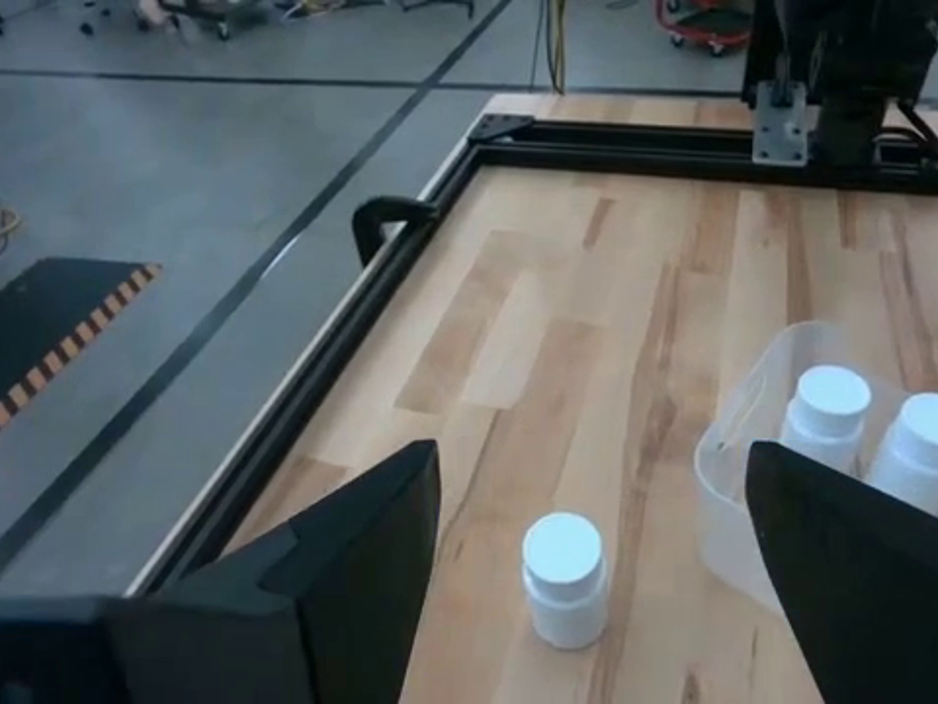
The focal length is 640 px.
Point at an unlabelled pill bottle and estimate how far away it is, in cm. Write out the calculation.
Pixel: (821, 427)
Opposite edges: (791, 402), (863, 426)
Apparent size = sqrt((863 - 791)^2 + (426 - 402)^2) = 76 px
Real size ≈ 3.8 cm
Distance = focal length * real size / apparent size = 640 * 3.8 / 76 = 32.0 cm
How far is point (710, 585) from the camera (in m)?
0.351
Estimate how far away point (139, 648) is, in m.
0.038
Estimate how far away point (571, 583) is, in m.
0.287
